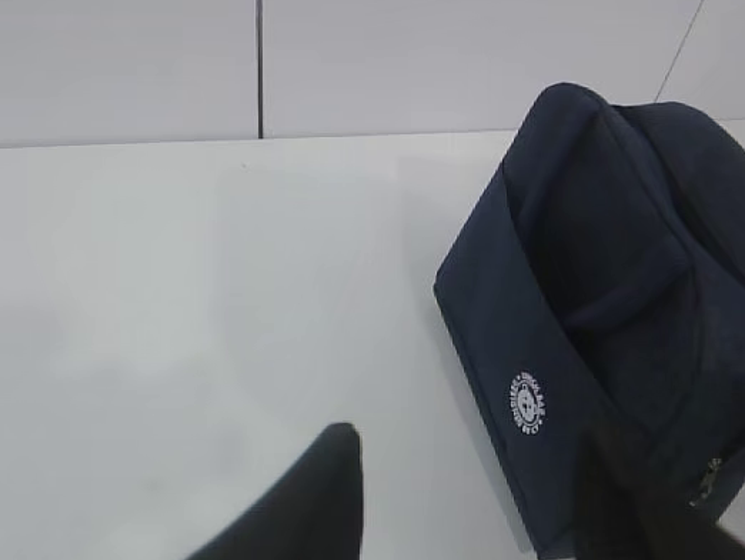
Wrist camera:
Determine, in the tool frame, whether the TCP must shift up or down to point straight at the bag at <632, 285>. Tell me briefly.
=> It's down in the gripper's frame.
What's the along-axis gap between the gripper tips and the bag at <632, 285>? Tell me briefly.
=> Still 0.207m.
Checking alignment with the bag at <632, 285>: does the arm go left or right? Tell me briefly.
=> Right, no doubt.
